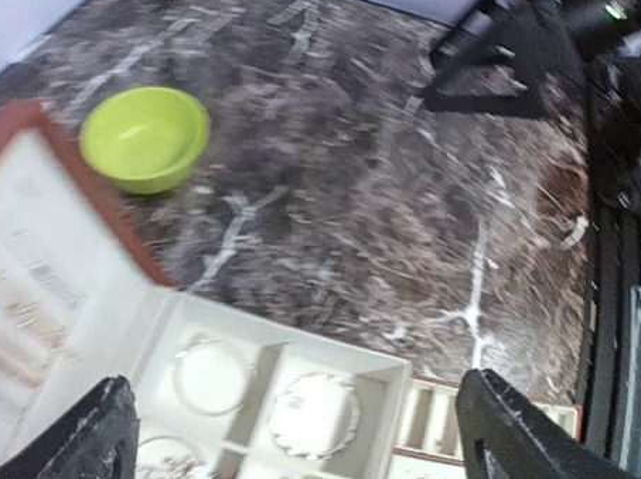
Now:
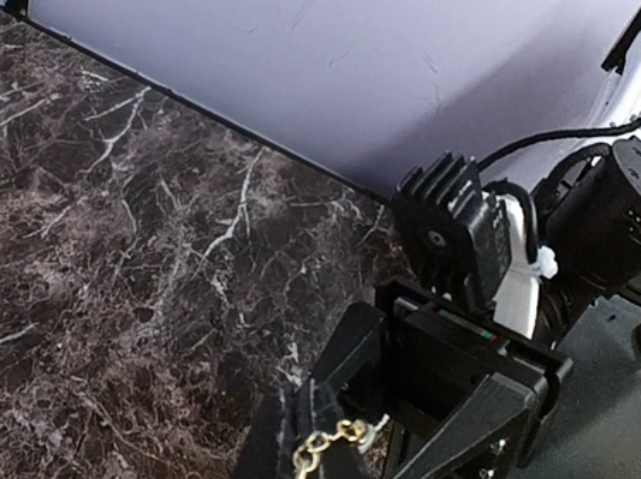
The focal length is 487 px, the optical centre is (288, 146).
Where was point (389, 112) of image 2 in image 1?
out of view
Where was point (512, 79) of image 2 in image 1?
out of view
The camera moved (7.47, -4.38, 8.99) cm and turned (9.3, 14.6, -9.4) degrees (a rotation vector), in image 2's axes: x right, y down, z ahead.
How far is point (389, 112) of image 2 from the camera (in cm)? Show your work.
Match in image 1: out of view, so can't triangulate
Depth ≈ 62.5 cm
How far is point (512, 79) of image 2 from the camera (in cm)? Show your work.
Match in image 1: out of view, so can't triangulate
Depth ≈ 54.8 cm
